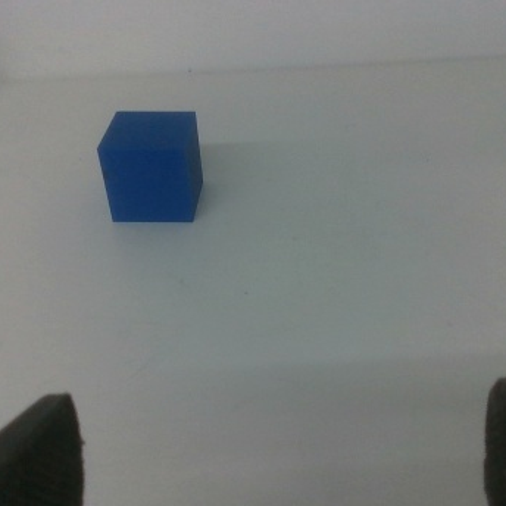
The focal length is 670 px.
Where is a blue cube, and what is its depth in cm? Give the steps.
Location: (150, 166)
Opposite edges: (150, 112), (150, 221)
Size in the image = 221 − 112 = 109 px
Real size ≈ 6.5 cm
Depth = focal length × real size / size in the image = 670 × 6.5 / 109 = 40.0 cm
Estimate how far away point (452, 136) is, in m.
0.480
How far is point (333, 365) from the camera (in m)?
0.301
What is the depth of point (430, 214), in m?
0.399
